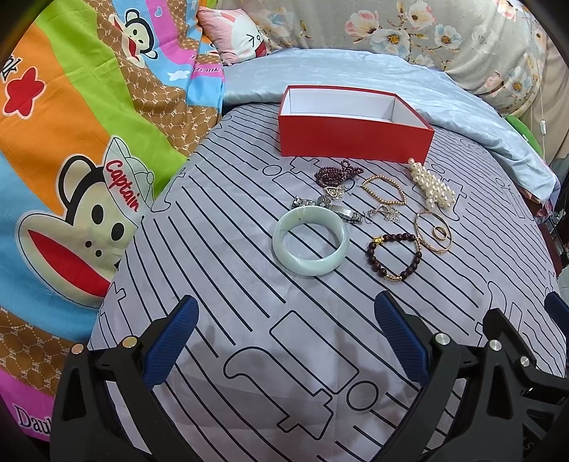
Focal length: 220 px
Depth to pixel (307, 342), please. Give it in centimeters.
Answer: 15.7 centimeters
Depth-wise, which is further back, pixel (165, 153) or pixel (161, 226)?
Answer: pixel (165, 153)
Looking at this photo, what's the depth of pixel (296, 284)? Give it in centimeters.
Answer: 19.0 centimeters
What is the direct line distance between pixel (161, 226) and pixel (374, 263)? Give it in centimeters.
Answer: 24.2 centimeters
